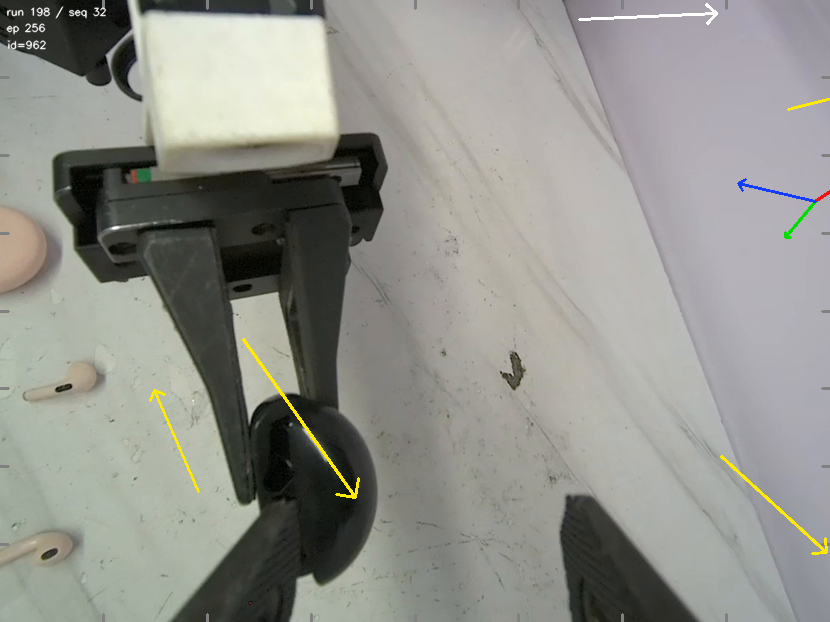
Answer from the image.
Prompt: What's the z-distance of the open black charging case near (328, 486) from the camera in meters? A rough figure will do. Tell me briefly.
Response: Roughly 0.13m.

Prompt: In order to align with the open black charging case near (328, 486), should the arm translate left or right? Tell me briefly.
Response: Left, as far as I can tell.

